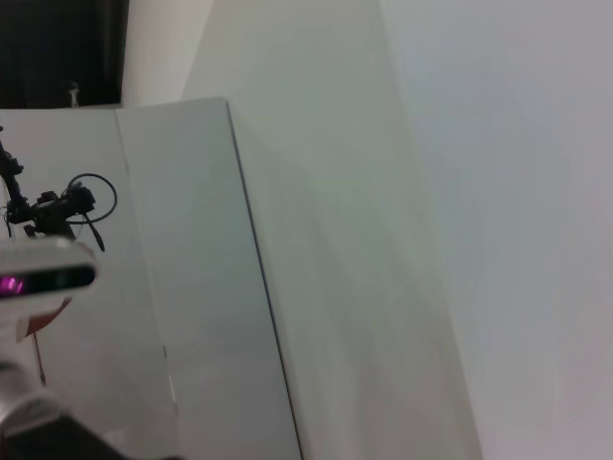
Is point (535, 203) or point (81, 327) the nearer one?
point (535, 203)

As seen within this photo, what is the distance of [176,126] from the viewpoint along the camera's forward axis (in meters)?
1.725

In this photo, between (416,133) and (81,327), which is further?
(81,327)

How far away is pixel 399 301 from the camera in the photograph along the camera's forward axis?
1021 mm

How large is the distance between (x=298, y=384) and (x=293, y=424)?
0.144m

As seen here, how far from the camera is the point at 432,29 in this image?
0.730 meters

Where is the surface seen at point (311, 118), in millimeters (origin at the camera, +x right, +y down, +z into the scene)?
(10, -220, 1198)

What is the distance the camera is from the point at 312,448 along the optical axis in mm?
1636

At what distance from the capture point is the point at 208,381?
1.682 m

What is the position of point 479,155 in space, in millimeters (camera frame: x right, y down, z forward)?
(195, -84, 688)

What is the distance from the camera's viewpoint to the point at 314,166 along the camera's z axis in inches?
48.55

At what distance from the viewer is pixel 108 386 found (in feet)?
5.368

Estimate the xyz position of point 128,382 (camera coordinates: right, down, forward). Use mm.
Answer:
(-476, 409, 1645)

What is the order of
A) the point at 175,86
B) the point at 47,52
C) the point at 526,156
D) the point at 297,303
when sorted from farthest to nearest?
the point at 47,52
the point at 175,86
the point at 297,303
the point at 526,156

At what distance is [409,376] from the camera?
1047 mm

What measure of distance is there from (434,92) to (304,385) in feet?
3.375

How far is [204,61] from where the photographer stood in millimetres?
1842

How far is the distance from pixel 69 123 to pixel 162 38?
769 millimetres

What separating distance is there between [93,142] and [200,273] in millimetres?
460

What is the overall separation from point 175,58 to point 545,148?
5.943ft

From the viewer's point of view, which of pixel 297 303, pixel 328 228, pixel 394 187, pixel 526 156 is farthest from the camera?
pixel 297 303

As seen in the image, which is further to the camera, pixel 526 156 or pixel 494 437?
pixel 494 437

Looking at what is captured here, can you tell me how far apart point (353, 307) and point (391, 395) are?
7.06 inches
